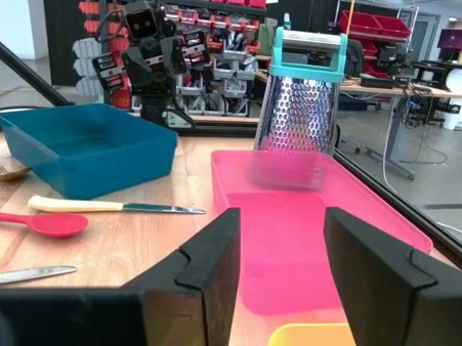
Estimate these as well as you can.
Operator: To close up the space between the gripper and the cream-handled knife at (48, 204), which way should the gripper move sideways?
Robot: left
Operator: Should the gripper move right or left so that it ends up farther from the spoon at (55, 224)?
Robot: right
